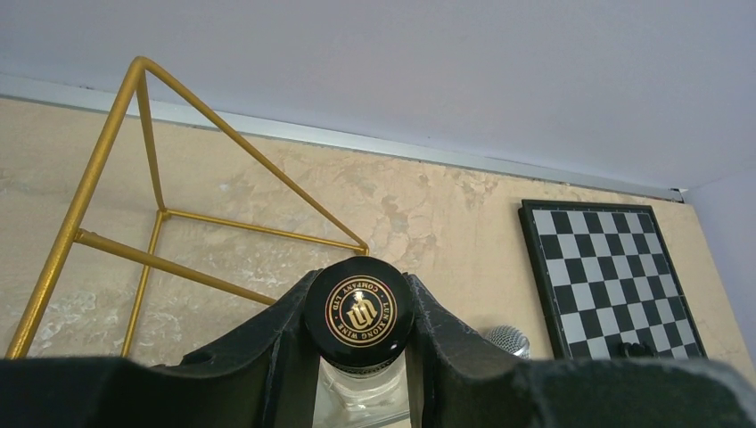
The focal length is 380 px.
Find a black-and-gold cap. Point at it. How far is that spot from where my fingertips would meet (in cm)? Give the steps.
Where the fingertips would meet: at (363, 280), depth ≈ 14.8 cm
Black-and-gold cap: at (357, 303), depth ≈ 10.1 cm
Ahead = object depth − fingertip depth = 10.1 − 14.8 = -4.7 cm
Right of the fingertips ≈ 0.1 cm
Down from the fingertips ≈ -0.2 cm
Distance = √(ahead² + right² + down²) = √((-4.7)² + 0.1² + (-0.2)²) = 4.7 cm
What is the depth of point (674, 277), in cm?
62.9
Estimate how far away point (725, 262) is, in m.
0.742
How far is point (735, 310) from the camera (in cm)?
71.8
